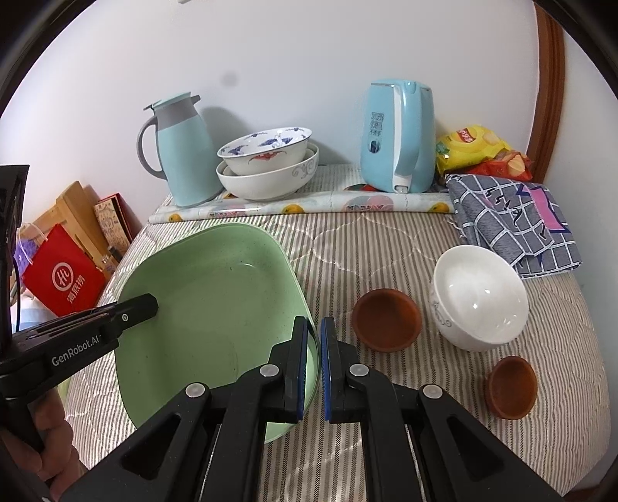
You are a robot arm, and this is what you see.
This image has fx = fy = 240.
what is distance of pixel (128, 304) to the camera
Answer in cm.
About 12.8 cm.
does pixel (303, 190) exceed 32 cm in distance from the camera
Yes.
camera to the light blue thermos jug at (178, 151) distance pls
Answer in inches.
About 14.5 in.
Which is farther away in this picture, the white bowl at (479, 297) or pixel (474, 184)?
Pixel (474, 184).
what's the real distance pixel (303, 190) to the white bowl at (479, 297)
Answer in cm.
About 35.2 cm.
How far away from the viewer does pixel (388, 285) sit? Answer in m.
About 0.283 m.
